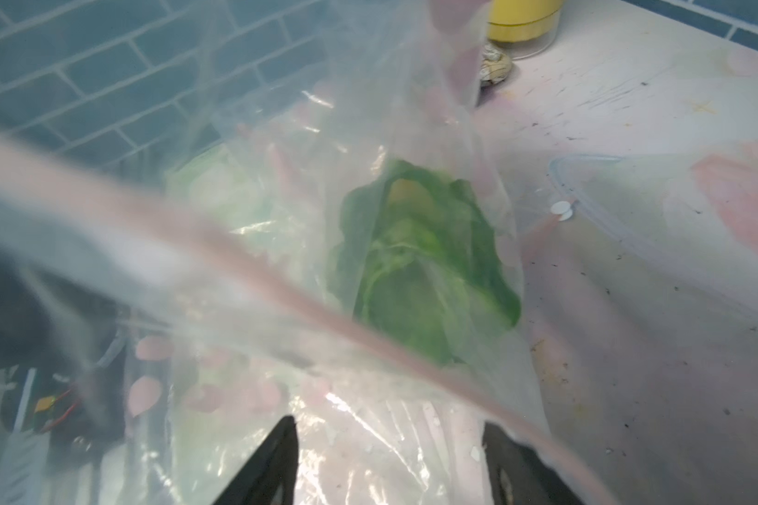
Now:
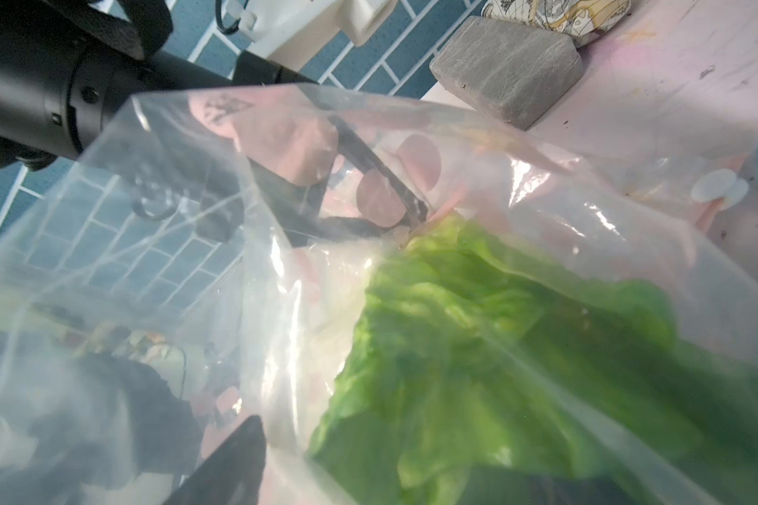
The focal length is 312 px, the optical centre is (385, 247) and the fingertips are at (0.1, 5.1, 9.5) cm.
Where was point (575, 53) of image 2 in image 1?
[480, 89]
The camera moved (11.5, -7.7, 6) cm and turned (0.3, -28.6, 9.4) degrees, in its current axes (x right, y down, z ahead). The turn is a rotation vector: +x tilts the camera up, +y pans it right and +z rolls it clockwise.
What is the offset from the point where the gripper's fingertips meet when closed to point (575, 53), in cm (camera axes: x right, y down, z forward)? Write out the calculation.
Match in image 1: (480, 89)
Lens distortion: small
With the camera's turn undone = (480, 89) rotated by (-0.3, 28.6, -9.4) degrees = (658, 6)
Disparity in x = 658 - 575 = 83 px
Pixels from centre = 658 - 385 = 273 px
Depth = (focal length * move right - pixels from centre * move ahead) / disparity = (312 * 11.5 - 273 * 6) / 83 = (3588 - 1638) / 83 = 1950 / 83 = 23.5 cm
Right of the camera ≈ 14.3 cm
Down from the camera ≈ -13.7 cm
Offset = (right, down, depth) - fingertips = (14.3, -13.7, 23.5) - (0.1, 5.1, 9.5) = (14.2, -18.8, 14.0) cm
Is that point where the fingertips would close? no
